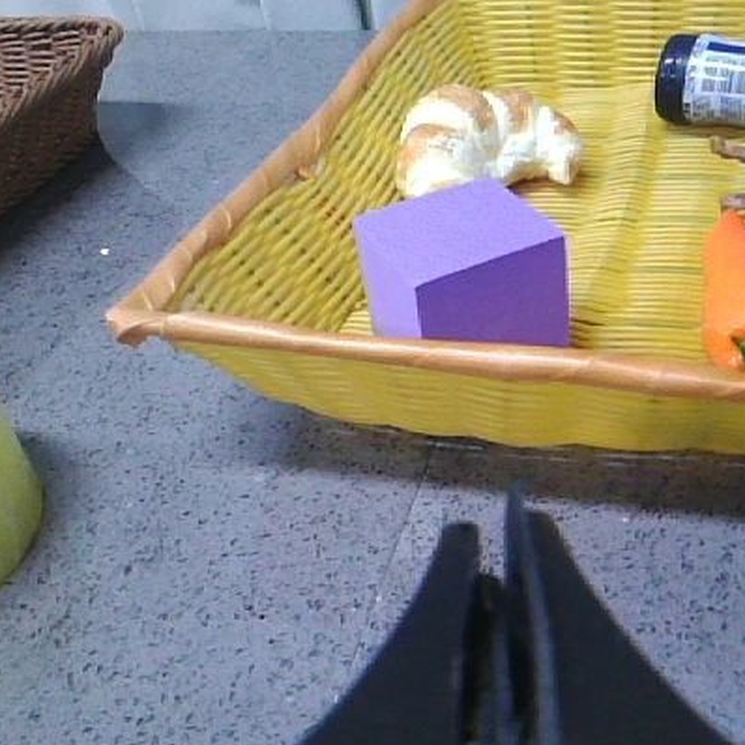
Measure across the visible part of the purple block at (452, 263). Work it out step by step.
True size ≈ 7.6 cm
Endpoints: (363, 267), (565, 260)
Apparent size = √((565 - 363)² + (267 - 260)²) = 202 px
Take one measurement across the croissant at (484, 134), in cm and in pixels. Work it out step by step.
True size ≈ 9.2 cm
Endpoints: (401, 142), (574, 127)
Apparent size = √((574 - 401)² + (142 - 127)²) = 174 px
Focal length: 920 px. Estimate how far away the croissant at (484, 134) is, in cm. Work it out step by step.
Depth = focal length × true size / apparent size = 920 × 9.2 / 174 = 48.6 cm
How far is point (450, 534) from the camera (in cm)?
10.8
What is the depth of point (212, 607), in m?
0.302
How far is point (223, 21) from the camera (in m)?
0.765
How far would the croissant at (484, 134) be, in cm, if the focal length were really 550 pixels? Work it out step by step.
Depth = focal length × true size / apparent size = 550 × 9.2 / 174 = 29.1 cm
